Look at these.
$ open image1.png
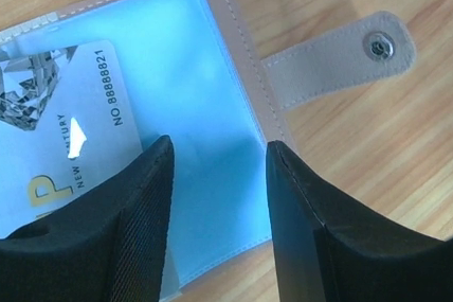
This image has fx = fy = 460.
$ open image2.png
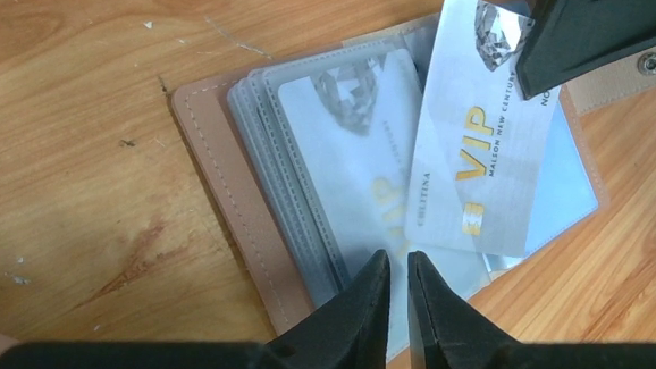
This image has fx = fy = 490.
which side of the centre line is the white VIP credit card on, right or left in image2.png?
right
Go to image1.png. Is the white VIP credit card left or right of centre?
left
